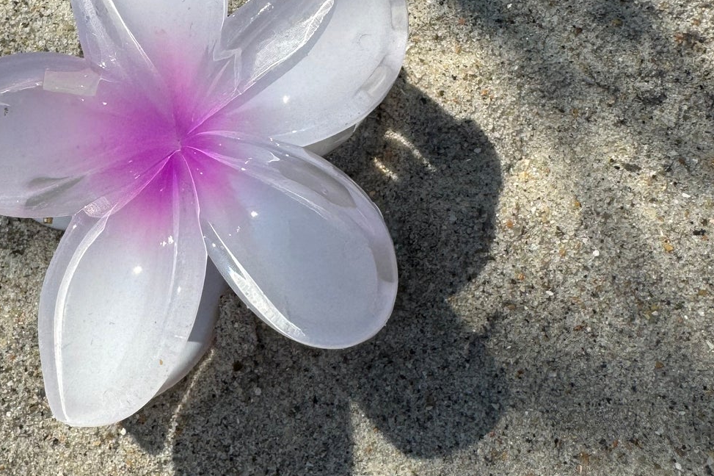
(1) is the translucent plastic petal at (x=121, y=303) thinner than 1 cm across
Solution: No
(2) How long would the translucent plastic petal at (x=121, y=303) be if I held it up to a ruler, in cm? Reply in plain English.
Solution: I'd put the translucent plastic petal at (x=121, y=303) at 4 cm.
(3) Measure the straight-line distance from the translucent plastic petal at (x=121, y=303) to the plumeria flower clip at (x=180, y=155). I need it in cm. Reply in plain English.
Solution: Estimated: 2 cm.
